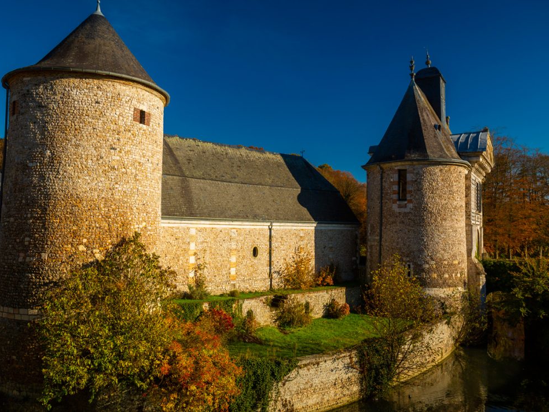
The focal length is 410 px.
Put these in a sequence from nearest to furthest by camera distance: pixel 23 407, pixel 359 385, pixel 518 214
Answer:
pixel 23 407, pixel 359 385, pixel 518 214

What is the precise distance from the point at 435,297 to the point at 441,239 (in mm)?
2704

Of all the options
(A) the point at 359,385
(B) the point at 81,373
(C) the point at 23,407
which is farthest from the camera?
(A) the point at 359,385

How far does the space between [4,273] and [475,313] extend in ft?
63.7

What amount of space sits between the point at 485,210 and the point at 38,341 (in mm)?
29600

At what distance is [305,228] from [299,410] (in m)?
10.6

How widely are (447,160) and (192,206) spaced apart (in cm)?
1225

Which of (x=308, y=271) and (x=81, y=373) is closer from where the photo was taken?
(x=81, y=373)

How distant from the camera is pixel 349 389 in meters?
14.0

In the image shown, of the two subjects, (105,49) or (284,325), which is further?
(284,325)

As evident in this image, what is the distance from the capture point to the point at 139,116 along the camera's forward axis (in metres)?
12.4

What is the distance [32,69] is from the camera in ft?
36.8

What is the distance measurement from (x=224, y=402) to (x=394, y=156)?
579 inches

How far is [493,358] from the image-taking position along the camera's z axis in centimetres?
1935

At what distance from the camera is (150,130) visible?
1273 cm

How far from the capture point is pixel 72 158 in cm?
1125

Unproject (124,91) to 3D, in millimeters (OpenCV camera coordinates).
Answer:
(-4490, -3433, 11997)

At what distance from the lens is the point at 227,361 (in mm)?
10612

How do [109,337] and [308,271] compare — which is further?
[308,271]

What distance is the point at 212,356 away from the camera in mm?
10403

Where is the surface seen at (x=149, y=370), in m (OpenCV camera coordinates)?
(-3.12, 4.10, 10.07)

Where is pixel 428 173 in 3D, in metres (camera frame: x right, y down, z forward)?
(7.34, -1.53, 20.03)

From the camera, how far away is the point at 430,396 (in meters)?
15.3
